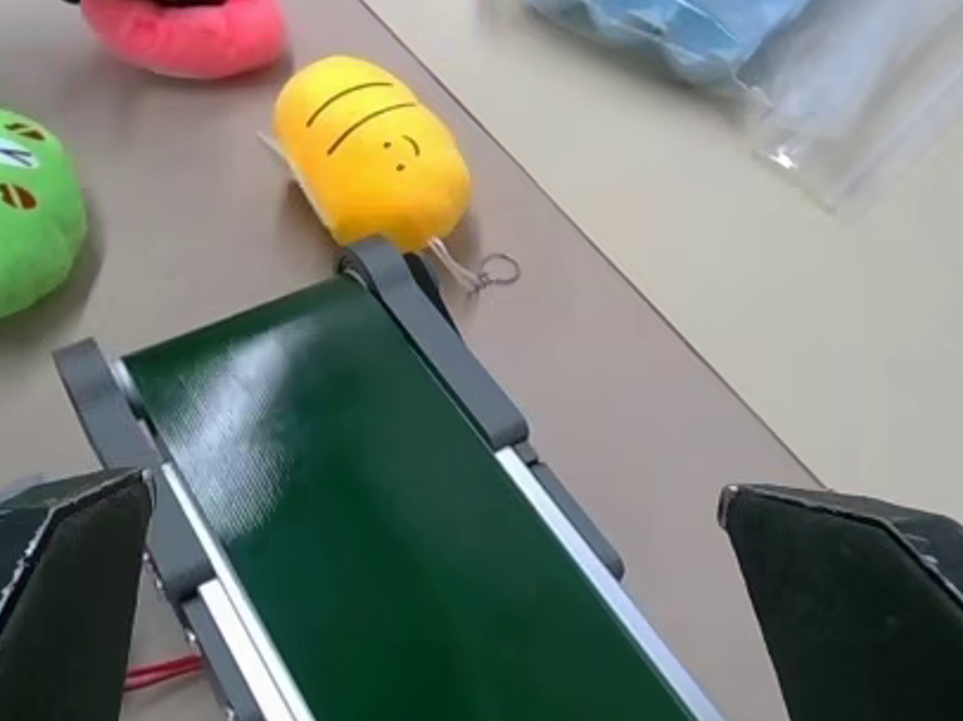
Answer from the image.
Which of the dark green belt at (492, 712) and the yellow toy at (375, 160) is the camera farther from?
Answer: The yellow toy.
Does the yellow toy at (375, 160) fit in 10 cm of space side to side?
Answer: Yes.
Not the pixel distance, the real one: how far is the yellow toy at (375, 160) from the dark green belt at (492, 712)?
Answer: Approx. 22.4 cm.
